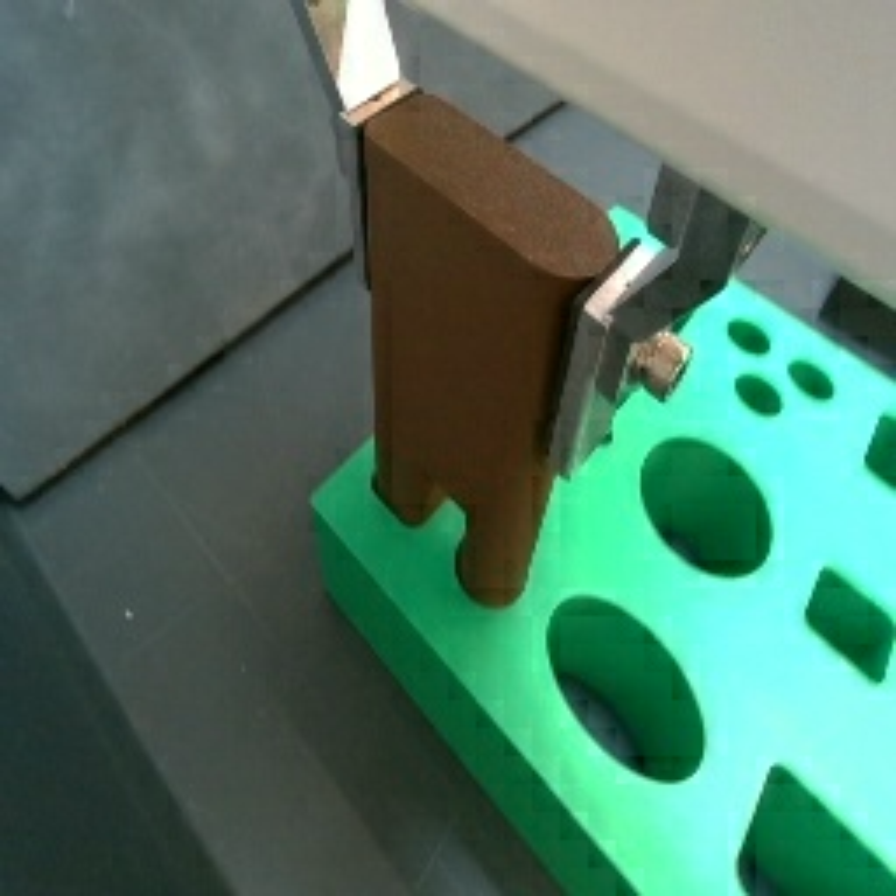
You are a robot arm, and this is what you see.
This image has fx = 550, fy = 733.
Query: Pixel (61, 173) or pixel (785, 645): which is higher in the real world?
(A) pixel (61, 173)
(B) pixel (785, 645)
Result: A
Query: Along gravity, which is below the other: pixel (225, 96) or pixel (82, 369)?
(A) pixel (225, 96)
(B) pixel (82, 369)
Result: B
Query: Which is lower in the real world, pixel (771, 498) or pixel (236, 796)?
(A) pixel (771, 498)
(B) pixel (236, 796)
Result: B
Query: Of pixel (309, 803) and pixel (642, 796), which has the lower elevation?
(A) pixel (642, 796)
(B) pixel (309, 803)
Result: B
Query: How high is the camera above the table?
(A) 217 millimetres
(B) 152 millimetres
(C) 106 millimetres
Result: A
